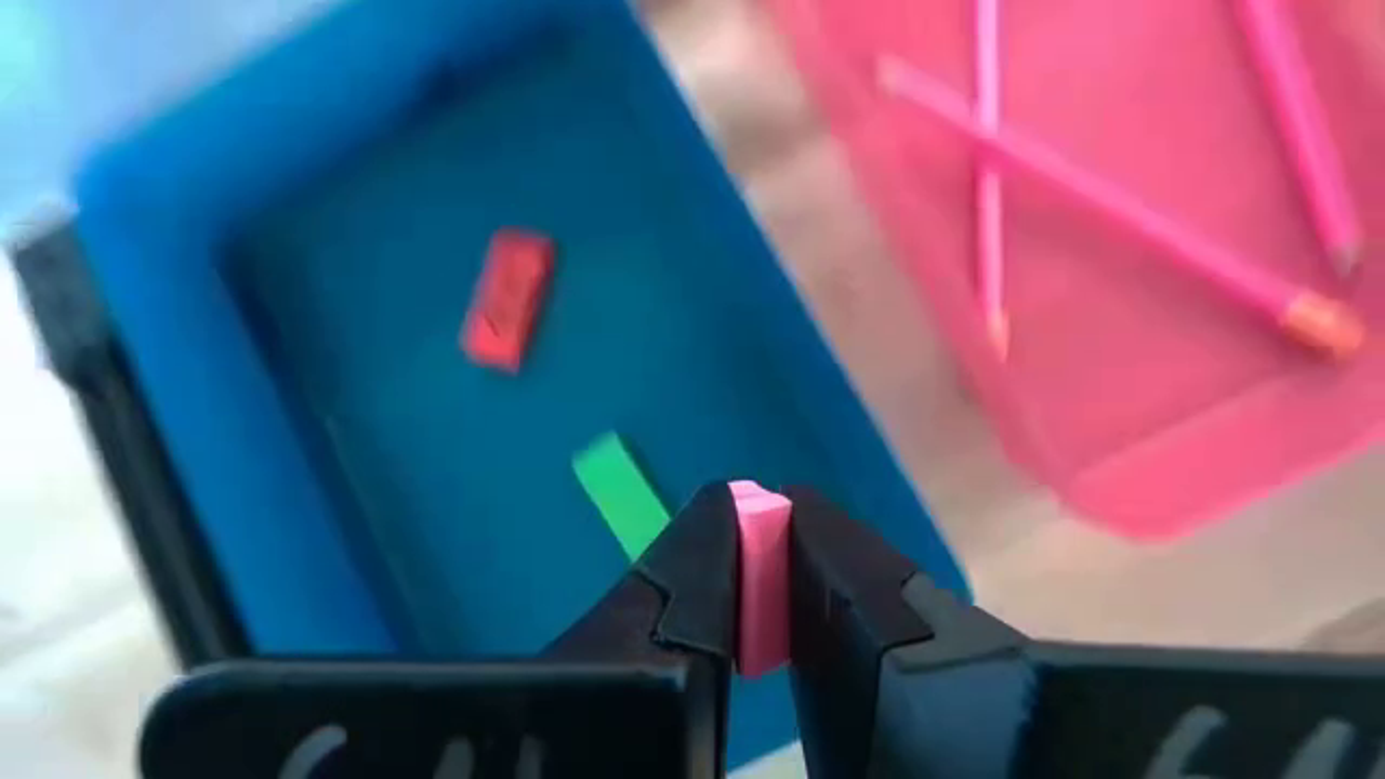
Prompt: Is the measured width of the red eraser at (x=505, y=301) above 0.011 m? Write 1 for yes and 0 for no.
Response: 1

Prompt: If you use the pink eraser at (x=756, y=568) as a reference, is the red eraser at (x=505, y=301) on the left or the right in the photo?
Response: left

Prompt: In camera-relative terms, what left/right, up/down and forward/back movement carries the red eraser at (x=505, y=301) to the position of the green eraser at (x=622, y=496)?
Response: 0.044 m right, then 0.071 m down, then 0.006 m back

